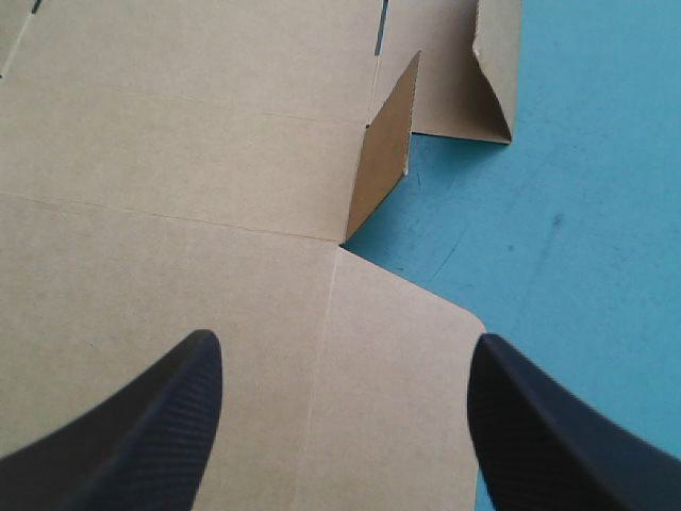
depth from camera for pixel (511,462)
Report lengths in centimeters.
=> The distance between the lens and pixel (511,462) is 9.6 cm.
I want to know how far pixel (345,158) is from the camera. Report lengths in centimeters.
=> From the lens, pixel (345,158) is about 36.9 cm away.
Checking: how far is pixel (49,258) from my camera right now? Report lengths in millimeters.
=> Seen from the camera, pixel (49,258) lies at a depth of 348 mm.
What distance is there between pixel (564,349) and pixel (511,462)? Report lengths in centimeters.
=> The distance of pixel (564,349) from pixel (511,462) is about 25.0 cm.
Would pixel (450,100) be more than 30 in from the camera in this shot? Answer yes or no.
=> No.
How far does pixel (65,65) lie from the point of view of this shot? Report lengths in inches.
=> Pixel (65,65) has a depth from the camera of 15.8 in.
